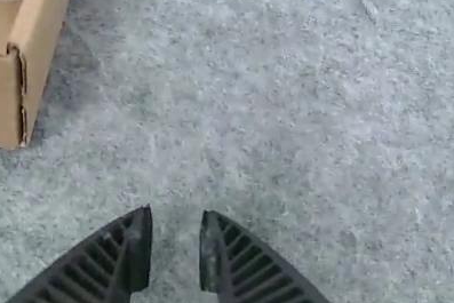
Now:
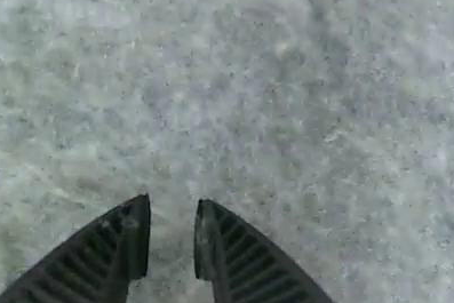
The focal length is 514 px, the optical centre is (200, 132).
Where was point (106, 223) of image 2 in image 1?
on the gripper
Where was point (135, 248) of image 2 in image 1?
on the gripper
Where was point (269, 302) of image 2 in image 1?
on the gripper
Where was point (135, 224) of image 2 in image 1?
on the gripper
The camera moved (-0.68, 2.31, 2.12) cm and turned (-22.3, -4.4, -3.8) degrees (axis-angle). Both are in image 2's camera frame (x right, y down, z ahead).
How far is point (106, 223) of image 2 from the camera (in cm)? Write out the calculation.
Same point in image 1: it moves with the camera, so can't triangulate
Depth by eye ~ 11.6 cm
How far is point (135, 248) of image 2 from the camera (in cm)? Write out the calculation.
Same point in image 1: it moves with the camera, so can't triangulate
Depth by eye ~ 11.6 cm
